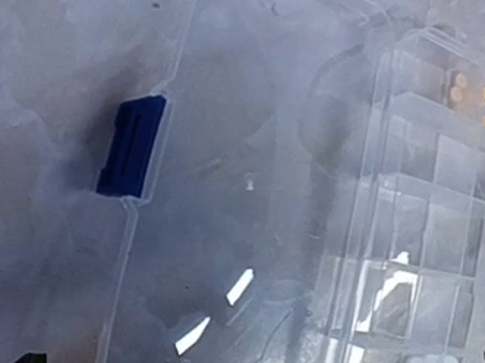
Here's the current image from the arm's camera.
[INFO] the blue latch major axis length: 2.5 cm
[INFO] the blue latch range from camera: 12.6 cm
